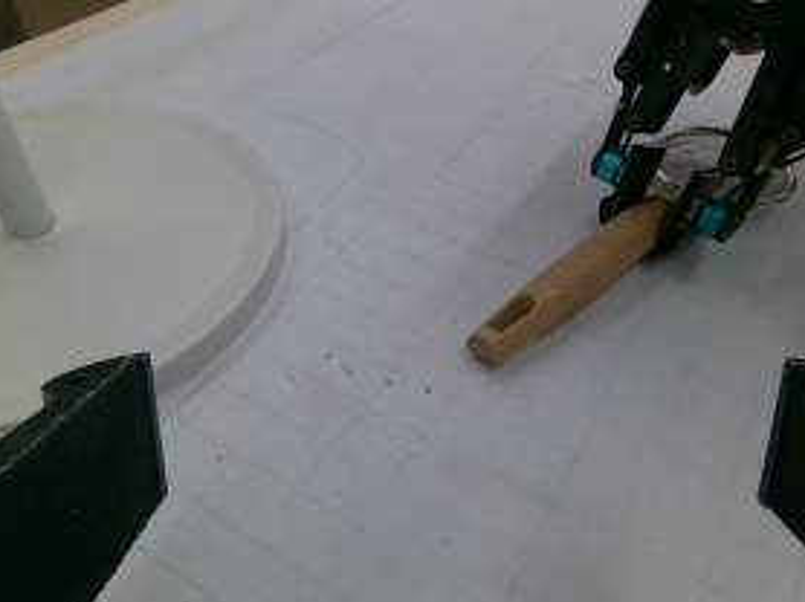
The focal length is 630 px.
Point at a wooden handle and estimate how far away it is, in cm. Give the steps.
Pixel: (609, 253)
Endpoints: (559, 262), (587, 298)
Apparent size = sqrt((587 - 559)^2 + (298 - 262)^2) = 46 px
Physical size: about 1.8 cm
Depth = focal length * physical size / apparent size = 630 * 1.8 / 46 = 24.7 cm
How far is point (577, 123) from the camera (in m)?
0.369
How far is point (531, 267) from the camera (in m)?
0.279
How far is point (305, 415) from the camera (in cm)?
22.0
